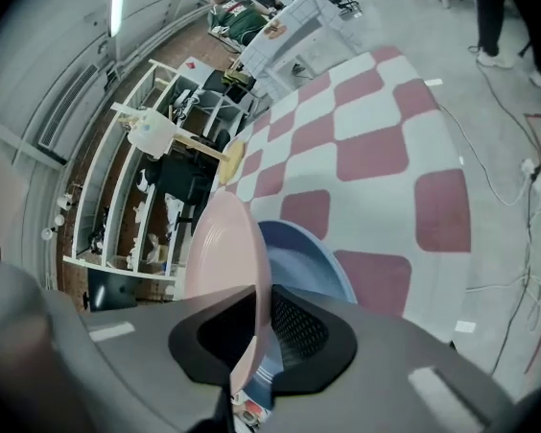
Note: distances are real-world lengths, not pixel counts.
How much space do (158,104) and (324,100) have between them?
94.61 inches

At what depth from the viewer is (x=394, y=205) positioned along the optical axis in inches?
4.50

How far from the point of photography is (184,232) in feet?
7.491

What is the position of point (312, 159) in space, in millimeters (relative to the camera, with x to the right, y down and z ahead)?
(63, -85, 207)

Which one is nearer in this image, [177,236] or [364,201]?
[364,201]

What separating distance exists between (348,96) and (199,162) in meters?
1.731

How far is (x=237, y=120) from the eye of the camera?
2.211m

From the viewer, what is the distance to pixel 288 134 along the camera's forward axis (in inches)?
10.47

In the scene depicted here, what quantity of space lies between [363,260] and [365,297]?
36 mm

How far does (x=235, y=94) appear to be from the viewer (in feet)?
5.484

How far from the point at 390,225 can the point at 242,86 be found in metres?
2.252

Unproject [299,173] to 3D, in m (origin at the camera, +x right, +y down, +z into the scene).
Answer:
(0.046, -0.068, 0.220)

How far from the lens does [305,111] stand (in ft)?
0.795

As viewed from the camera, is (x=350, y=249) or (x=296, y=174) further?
(x=296, y=174)

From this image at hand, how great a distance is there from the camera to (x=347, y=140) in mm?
167

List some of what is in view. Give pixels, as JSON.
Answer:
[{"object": "blue plate", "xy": [315, 263]}, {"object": "pink plate", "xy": [220, 253]}]

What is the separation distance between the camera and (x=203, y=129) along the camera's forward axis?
7.619 feet

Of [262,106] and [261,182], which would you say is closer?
[261,182]
